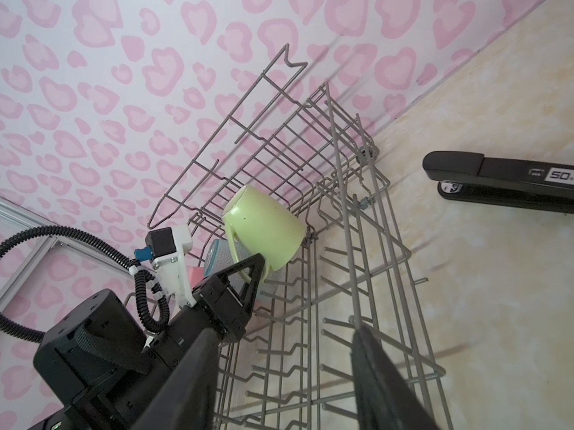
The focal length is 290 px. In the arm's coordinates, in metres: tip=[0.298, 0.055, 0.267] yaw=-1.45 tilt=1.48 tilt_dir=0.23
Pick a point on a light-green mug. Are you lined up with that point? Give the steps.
Light-green mug: at (267, 229)
Where the gripper would land if lowered vertically: below the picture
Offset right in the picture ~ -0.146 m
Offset up in the picture ~ 0.240 m
Picture right, in the arm's axes = (cos(yaw), sin(yaw)) = (cos(-1.45), sin(-1.45)) = (0.121, -0.993)
Picture up, in the arm's axes = (-sin(yaw), cos(yaw)) = (0.993, 0.121)
Move = offset right * picture right + offset up * picture up = -0.146 * (0.121, -0.993) + 0.240 * (0.993, 0.121) = (0.221, 0.174) m
Target = tip + move = (0.298, 0.055) + (0.221, 0.174) = (0.519, 0.229) m
Distance to move = sqrt(0.221**2 + 0.174**2) = 0.281 m
Lined up (within 0.02 m)? 0.281 >= 0.02, so no
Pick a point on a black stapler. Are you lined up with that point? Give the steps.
Black stapler: at (540, 185)
Where the gripper would land if lowered vertically: below the picture
Offset right in the picture ~ 0.114 m
Offset up in the picture ~ 0.164 m
Picture right, in the arm's axes = (cos(yaw), sin(yaw)) = (cos(-1.45), sin(-1.45)) = (0.121, -0.993)
Picture up, in the arm's axes = (-sin(yaw), cos(yaw)) = (0.993, 0.121)
Move = offset right * picture right + offset up * picture up = 0.114 * (0.121, -0.993) + 0.164 * (0.993, 0.121) = (0.177, -0.093) m
Target = tip + move = (0.298, 0.055) + (0.177, -0.093) = (0.475, -0.038) m
Distance to move = sqrt(0.177**2 + (-0.093)**2) = 0.200 m
Lined up (within 0.02 m)? 0.200 >= 0.02, so no
